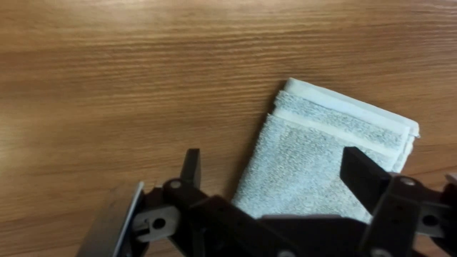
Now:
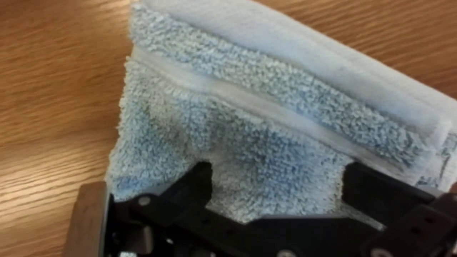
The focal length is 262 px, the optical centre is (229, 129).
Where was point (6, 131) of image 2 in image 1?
[36, 155]
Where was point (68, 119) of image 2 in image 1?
[82, 153]
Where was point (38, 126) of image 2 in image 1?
[60, 155]
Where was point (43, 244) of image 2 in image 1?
[43, 228]
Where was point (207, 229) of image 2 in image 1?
on the gripper
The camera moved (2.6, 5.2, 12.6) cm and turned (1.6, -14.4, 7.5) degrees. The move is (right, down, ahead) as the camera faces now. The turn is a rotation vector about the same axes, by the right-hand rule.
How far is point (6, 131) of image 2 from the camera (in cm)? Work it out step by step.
Same point in image 1: (36, 155)
Lens distortion: small
Corrected for the turn = (36, 155) rotated by (-1.6, 14.4, -7.5) degrees = (127, 176)
Parallax in x = 127 - 6 = 121 px
Pixels from centre = 127 - 229 = -102 px
Depth = (focal length * move right - pixels from centre * move ahead) / parallax = (262 * 2.6 - (-102) * 12.6) / 121 = (681.2 - (-1285.2)) / 121 = 1966.4 / 121 = 16.3 cm
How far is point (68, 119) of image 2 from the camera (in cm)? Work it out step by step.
Same point in image 1: (82, 153)
Lens distortion: small
Corrected for the turn = (82, 153) rotated by (-1.6, 14.4, -7.5) degrees = (163, 171)
Parallax in x = 163 - 68 = 95 px
Pixels from centre = 163 - 229 = -66 px
Depth = (focal length * move right - pixels from centre * move ahead) / parallax = (262 * 2.6 - (-66) * 12.6) / 95 = (681.2 - (-831.6)) / 95 = 1512.8 / 95 = 15.9 cm
